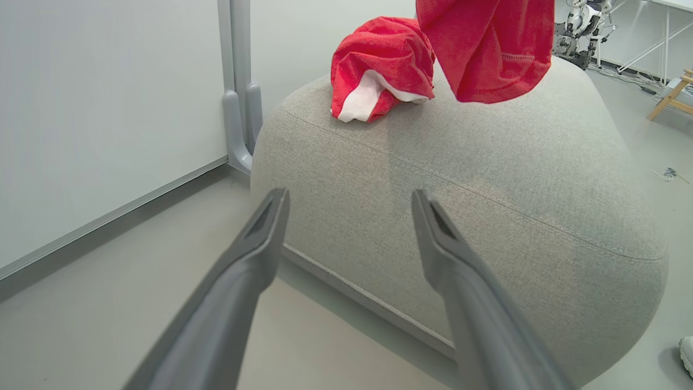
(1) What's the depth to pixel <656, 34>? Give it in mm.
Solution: 2431 millimeters
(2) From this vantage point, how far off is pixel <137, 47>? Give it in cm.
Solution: 45.4 centimeters
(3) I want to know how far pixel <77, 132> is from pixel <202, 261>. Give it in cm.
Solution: 29.8 centimeters
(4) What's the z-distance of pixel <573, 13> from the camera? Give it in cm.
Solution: 216.7 centimeters
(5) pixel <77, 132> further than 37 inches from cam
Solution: No
